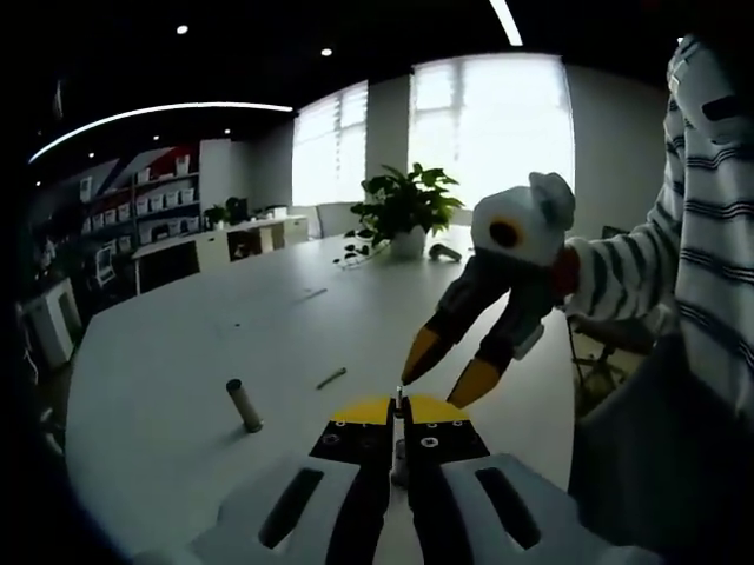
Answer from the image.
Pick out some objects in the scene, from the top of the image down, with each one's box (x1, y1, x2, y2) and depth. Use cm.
- green potted plant: [343, 162, 463, 260]; 85.0 cm
- office chair: [317, 202, 363, 238]; 171.0 cm
- green potted plant: [204, 205, 230, 230]; 244.3 cm
- white cabinet: [284, 218, 309, 246]; 305.2 cm
- white cabinet: [194, 231, 230, 272]; 216.3 cm
- dark cylindrical object: [429, 244, 462, 262]; 92.2 cm
- brown cylindrical tube: [226, 379, 263, 433]; 21.3 cm

